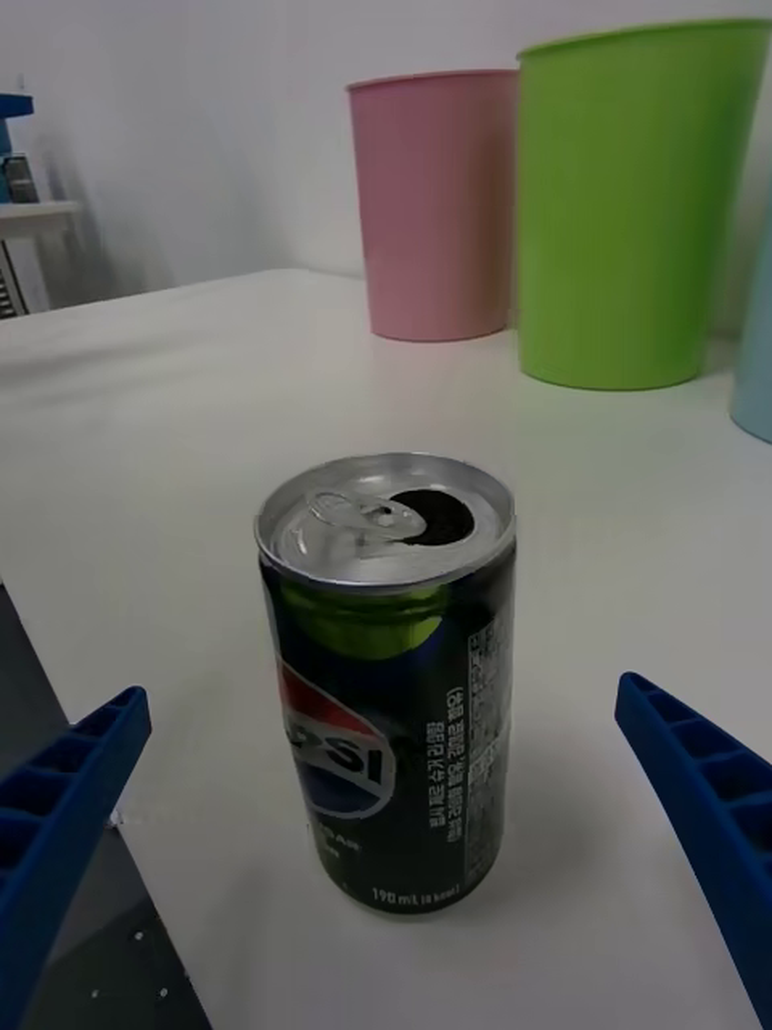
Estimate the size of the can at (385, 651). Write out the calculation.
Actual size ≈ 11.1 cm
Edge pixels: (385, 454), (385, 911)
Size in pixels = 911 − 454 = 457 px
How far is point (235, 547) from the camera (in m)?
0.316
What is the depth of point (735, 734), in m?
0.197
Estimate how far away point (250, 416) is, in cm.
47.9
